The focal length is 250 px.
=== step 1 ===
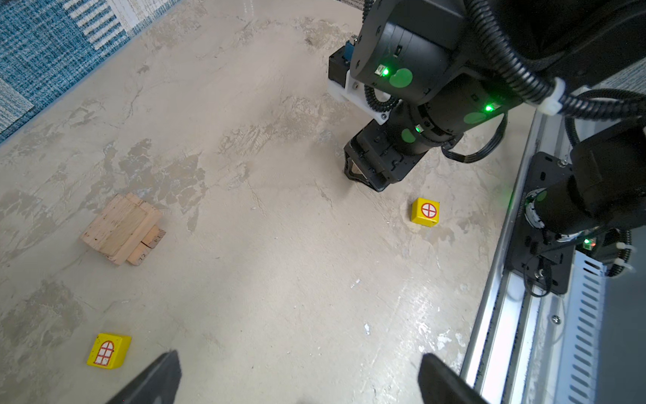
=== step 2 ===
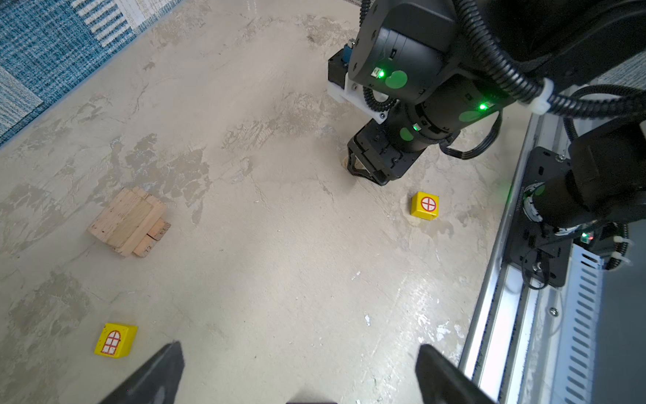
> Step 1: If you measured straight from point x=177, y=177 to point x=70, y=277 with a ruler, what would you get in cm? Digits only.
17.4
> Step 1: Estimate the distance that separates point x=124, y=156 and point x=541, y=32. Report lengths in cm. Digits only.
47.8
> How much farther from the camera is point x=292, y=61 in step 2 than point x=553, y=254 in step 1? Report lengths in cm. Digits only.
10.2
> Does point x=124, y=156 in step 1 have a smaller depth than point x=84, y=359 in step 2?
No.
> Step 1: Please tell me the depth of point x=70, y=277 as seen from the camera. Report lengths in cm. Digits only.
29.4
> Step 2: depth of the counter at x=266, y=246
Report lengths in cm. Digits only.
33.3
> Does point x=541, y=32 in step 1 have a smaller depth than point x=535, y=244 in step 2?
Yes.
